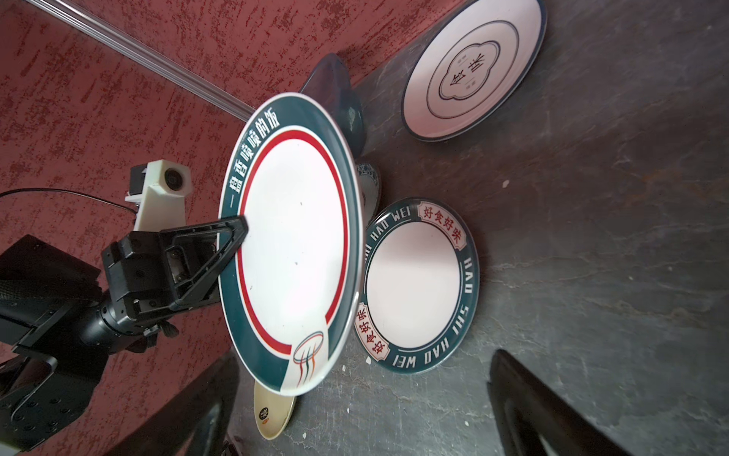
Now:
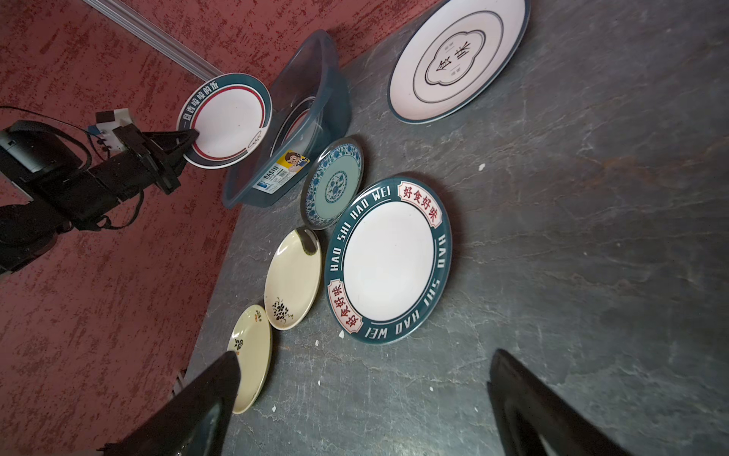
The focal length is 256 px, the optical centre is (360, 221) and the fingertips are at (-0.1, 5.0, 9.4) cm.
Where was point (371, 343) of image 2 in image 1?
[400, 372]
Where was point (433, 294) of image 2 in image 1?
[462, 321]
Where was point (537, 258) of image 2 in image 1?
[575, 283]
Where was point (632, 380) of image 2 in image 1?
[701, 427]
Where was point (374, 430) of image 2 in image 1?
out of view
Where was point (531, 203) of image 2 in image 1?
[564, 222]
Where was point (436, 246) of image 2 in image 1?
[461, 269]
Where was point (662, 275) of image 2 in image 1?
[726, 304]
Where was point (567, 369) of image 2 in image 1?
[621, 410]
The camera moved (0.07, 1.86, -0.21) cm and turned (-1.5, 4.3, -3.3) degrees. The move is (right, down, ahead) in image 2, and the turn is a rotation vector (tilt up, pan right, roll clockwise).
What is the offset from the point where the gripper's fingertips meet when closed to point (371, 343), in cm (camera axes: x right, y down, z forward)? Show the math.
Match in image 1: (400, 372)
Lens distortion: small
With the camera's turn undone = (400, 372) rotated by (1.5, -4.3, 3.3) degrees = (372, 363)
Disparity in y = 363 - 343 = 20 px
Pixels from centre = 363 - 221 = 142 px
Depth = (focal length * move down - pixels from centre * move ahead) / disparity = (256 * 1.86 - 142 * (-0.21)) / 20 = (476.16 - (-29.82)) / 20 = 505.98 / 20 = 25.3 cm
Right of the camera ≈ 1.2 cm
Down from the camera ≈ 11.3 cm
From the fingertips = (right, down, depth) - fingertips = (1.2, 11.3, 25.3) - (-0.1, 5.0, 9.4) = (1.3, 6.3, 15.9) cm
Would closing now pinch that exact spot? no
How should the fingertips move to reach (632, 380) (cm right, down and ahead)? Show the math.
Match in image 1: (701, 427)
Lens distortion: small
With the camera's turn undone = (701, 427) rotated by (1.5, -4.3, 3.3) degrees = (636, 416)
Disparity in y = 416 - 380 = 36 px
Pixels from centre = 416 - 221 = 195 px
Depth = (focal length * move down - pixels from centre * move ahead) / disparity = (256 * 1.86 - 195 * (-0.21)) / 36 = (476.16 - (-40.95)) / 36 = 517.11 / 36 = 14.4 cm
Right of the camera ≈ 15.4 cm
Down from the camera ≈ 8.4 cm
From the fingertips = (right, down, depth) - fingertips = (15.4, 8.4, 14.4) - (-0.1, 5.0, 9.4) = (15.5, 3.4, 5.0) cm
Would closing now pinch that exact spot? no
